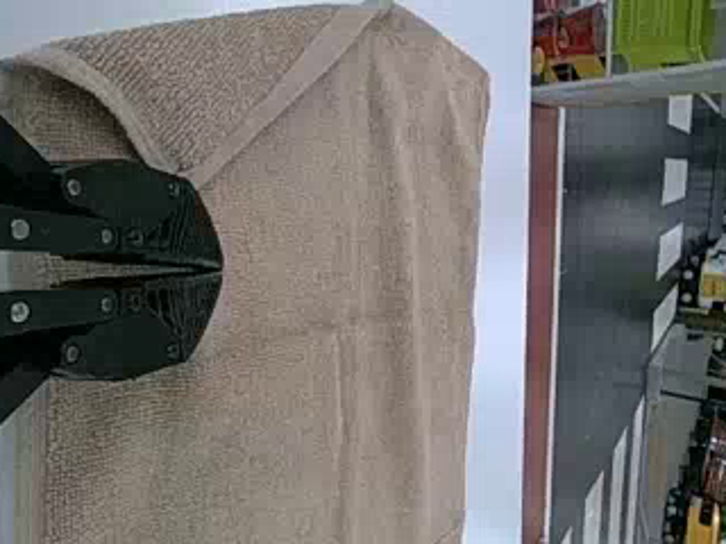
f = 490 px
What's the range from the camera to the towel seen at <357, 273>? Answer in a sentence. The towel seen at <357, 273> has a depth from the camera of 29.1 cm.
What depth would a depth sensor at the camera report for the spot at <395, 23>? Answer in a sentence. Looking through the camera, the spot at <395, 23> is about 30.5 cm away.
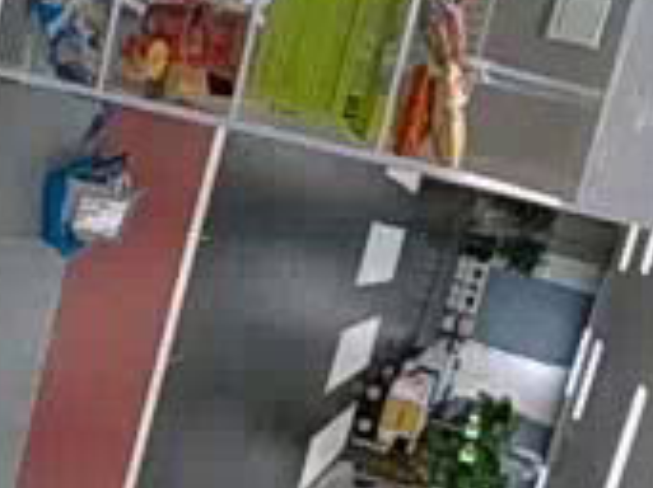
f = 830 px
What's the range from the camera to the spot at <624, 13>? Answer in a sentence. The spot at <624, 13> has a depth from the camera of 201.0 cm.
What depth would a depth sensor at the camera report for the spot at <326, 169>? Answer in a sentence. Looking through the camera, the spot at <326, 169> is about 491.3 cm away.
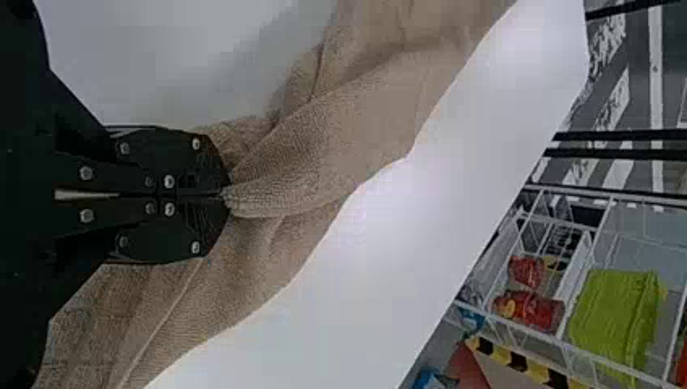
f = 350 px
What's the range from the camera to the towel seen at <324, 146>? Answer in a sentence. The towel seen at <324, 146> has a depth from the camera of 24.2 cm.
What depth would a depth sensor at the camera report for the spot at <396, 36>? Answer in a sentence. Looking through the camera, the spot at <396, 36> is about 30.8 cm away.
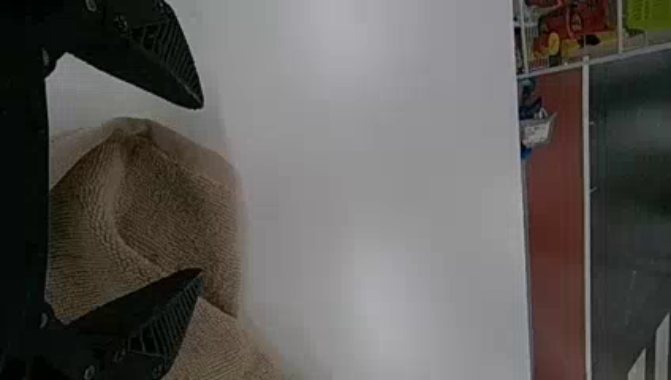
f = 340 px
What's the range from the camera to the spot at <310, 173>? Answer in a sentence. The spot at <310, 173> has a depth from the camera of 26.5 cm.
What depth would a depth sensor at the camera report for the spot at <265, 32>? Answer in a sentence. Looking through the camera, the spot at <265, 32> is about 23.6 cm away.
